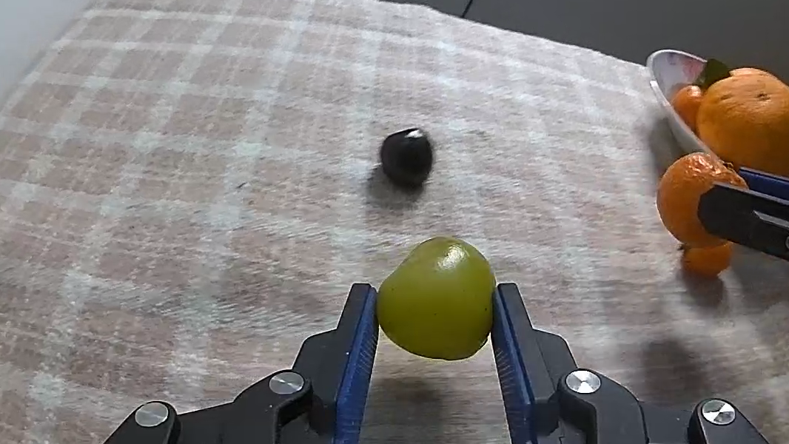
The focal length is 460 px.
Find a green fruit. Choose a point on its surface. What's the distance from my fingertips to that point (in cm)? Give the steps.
Where the fingertips would meet: at (434, 298), depth ≈ 13.1 cm
Green fruit: at (436, 311), depth ≈ 10.5 cm
Ahead = object depth − fingertip depth = 10.5 − 13.1 = -2.6 cm
Right of the fingertips ≈ 0.0 cm
Down from the fingertips ≈ -0.3 cm
Distance = √(ahead² + right² + down²) = √((-2.6)² + 0.0² + (-0.3)²) = 2.6 cm
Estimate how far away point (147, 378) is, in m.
0.108
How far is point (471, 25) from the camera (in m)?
0.323
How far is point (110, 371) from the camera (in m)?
0.105
